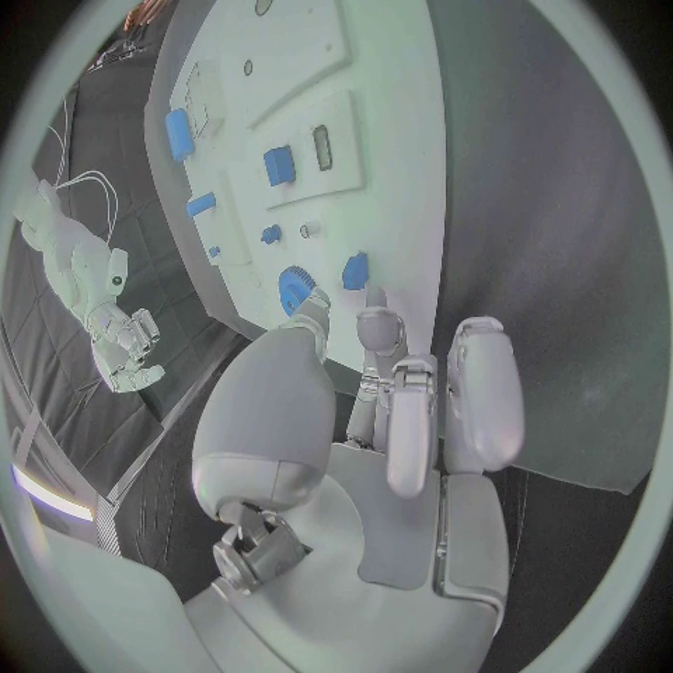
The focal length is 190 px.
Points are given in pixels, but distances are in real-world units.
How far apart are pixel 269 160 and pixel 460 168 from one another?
129 millimetres

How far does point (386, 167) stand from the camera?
9.9 cm

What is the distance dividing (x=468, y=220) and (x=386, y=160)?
59mm

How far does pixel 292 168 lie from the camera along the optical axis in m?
0.123

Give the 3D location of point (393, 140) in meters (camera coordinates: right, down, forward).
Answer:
(0.032, -0.095, 0.087)

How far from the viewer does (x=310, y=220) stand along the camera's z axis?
0.509 ft

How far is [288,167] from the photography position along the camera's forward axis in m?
0.120

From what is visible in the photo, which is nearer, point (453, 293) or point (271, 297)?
point (453, 293)

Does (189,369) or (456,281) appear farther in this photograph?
(189,369)

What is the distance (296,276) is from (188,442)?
105.8 cm

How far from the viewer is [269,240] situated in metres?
0.178

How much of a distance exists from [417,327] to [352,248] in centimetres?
7.4

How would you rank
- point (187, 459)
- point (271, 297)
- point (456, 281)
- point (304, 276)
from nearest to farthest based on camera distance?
1. point (456, 281)
2. point (304, 276)
3. point (271, 297)
4. point (187, 459)

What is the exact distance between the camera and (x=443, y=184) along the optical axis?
8.7 centimetres

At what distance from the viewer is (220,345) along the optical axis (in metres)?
1.336

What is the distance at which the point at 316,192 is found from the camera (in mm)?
128

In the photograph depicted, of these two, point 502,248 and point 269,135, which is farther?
point 269,135

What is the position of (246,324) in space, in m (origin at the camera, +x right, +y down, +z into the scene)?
(-0.219, -0.027, 0.410)

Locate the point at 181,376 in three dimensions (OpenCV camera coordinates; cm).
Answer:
(-109.5, 20.7, 103.1)

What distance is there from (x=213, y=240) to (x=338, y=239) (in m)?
0.242

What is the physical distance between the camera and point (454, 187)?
3.40 inches

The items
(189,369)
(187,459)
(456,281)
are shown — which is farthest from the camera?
(189,369)

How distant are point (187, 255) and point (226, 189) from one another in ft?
1.478
